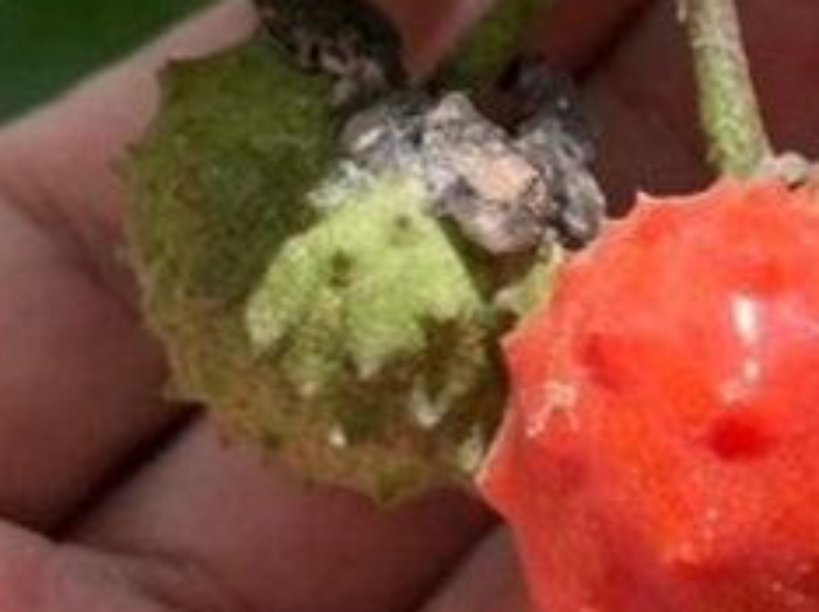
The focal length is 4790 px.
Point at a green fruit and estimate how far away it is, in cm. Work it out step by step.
Pixel: (313, 281)
Opposite edges: (162, 75), (463, 480)
Span in pixels = sqrt((463 - 162)^2 + (480 - 75)^2) = 505 px
Actual span ≈ 3.9 cm
Depth = focal length * actual span / span in pixels = 4790 * 3.9 / 505 = 37.0 cm
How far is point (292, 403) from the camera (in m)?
0.37
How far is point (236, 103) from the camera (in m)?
0.38
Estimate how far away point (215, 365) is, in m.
0.38
